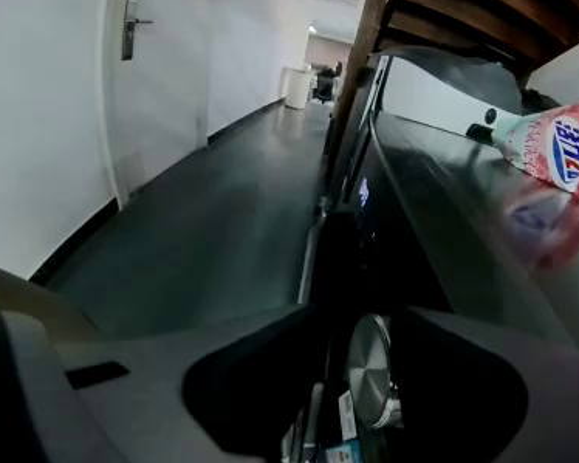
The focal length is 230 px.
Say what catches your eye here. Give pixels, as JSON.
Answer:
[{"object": "round silver dial", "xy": [369, 380]}]

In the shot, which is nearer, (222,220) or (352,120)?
(352,120)

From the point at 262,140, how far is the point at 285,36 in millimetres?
2341

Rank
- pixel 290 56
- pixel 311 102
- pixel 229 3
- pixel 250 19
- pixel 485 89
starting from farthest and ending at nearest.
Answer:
pixel 311 102 > pixel 290 56 > pixel 250 19 > pixel 229 3 > pixel 485 89

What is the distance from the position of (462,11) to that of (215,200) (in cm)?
203.6

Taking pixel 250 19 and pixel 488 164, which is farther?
pixel 250 19

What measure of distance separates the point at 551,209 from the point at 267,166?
205.0cm

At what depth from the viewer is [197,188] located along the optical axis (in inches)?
64.48

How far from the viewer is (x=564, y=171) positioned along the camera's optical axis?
0.697 ft

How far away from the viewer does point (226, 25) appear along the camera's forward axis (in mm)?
1704

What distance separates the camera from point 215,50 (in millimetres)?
1746

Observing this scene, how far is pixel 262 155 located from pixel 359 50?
129.9cm

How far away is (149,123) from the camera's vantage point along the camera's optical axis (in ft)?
4.60

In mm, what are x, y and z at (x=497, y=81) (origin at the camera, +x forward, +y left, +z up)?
(423, -609, 448)

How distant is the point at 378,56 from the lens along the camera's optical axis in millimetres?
728

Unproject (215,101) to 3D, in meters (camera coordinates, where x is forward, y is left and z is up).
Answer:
(2.114, 0.779, 1.231)

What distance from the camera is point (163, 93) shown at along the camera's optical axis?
4.613ft

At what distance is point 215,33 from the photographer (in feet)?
5.33
